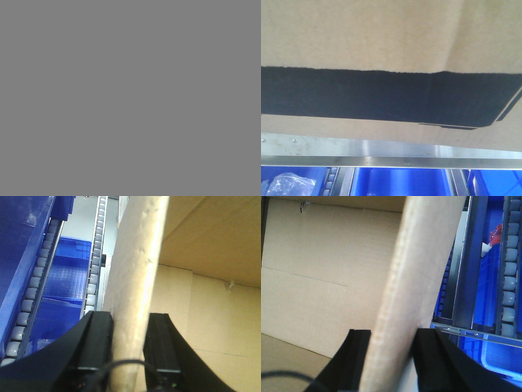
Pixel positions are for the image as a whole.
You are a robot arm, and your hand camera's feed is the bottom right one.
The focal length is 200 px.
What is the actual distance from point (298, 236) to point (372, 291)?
0.590 ft

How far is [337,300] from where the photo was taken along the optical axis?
343 millimetres

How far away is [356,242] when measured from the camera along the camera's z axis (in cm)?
33.6

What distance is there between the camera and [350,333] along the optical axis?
10.9 centimetres

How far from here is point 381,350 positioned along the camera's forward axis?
7.1cm

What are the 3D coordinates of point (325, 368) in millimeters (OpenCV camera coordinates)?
(-26, 33, 81)

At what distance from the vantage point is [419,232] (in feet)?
0.247

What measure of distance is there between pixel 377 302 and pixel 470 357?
26.1 centimetres

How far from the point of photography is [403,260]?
72mm

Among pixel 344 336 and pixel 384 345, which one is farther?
pixel 344 336

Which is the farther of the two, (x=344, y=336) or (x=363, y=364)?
(x=344, y=336)

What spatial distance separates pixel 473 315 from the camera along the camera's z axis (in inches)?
16.48

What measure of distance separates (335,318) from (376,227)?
0.167m

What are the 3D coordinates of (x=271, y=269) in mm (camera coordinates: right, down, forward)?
(-233, -35, 397)

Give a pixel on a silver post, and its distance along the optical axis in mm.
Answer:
(469, 269), 442 mm

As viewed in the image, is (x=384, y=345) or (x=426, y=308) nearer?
(x=384, y=345)

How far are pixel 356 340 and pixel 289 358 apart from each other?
0.277 m

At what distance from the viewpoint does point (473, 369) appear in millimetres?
75
